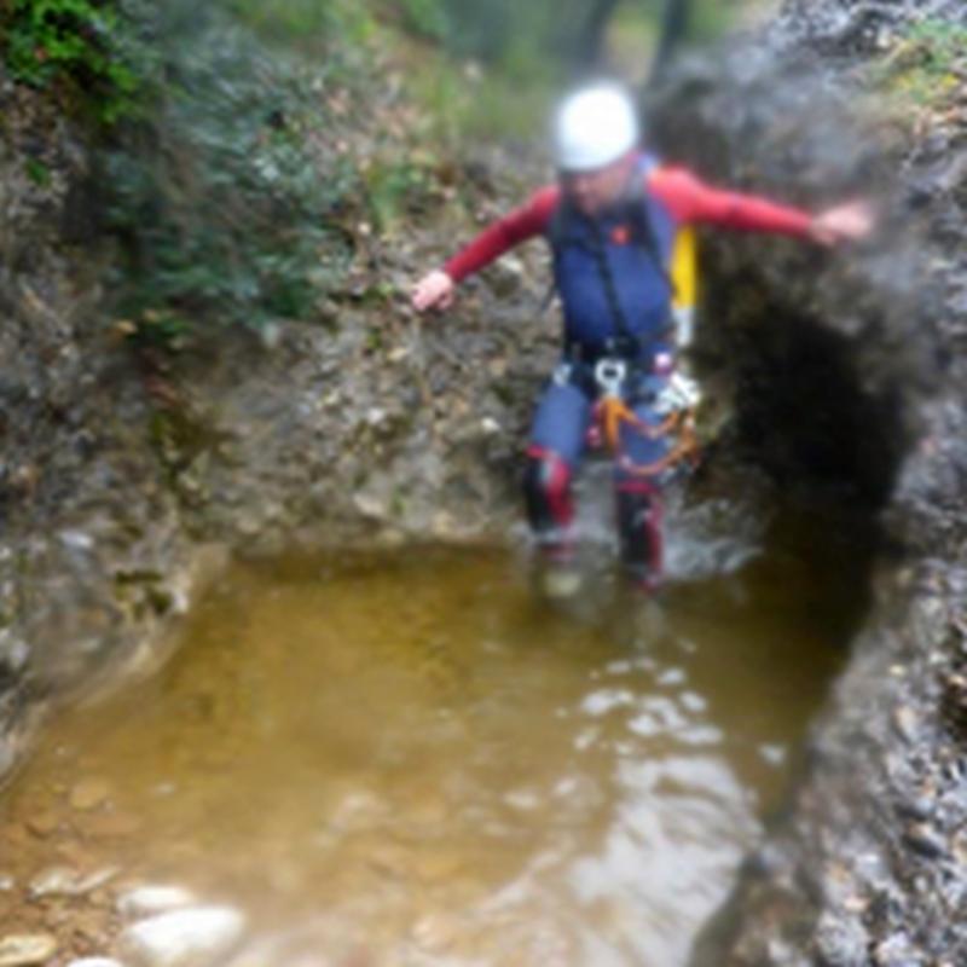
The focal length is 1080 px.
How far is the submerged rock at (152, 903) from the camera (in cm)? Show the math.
Opposite edges: (118, 909), (191, 892)
Actual size ≈ 21.5 cm
Size in the image = √((191 − 118)² + (909 − 892)²) = 75 px
Distance = focal length × actual size / size in the image = 1080 × 21.5 / 75 = 309.6 cm
